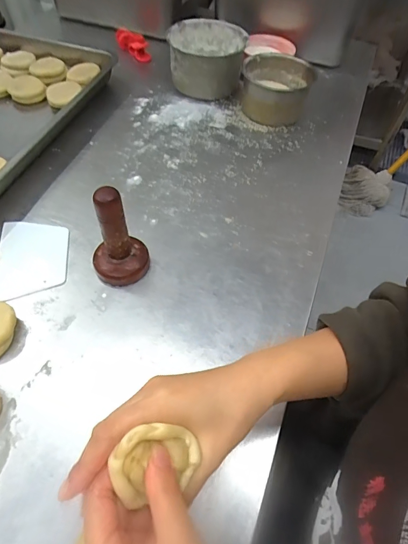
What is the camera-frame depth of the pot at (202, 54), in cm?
74.1
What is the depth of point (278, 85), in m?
0.669
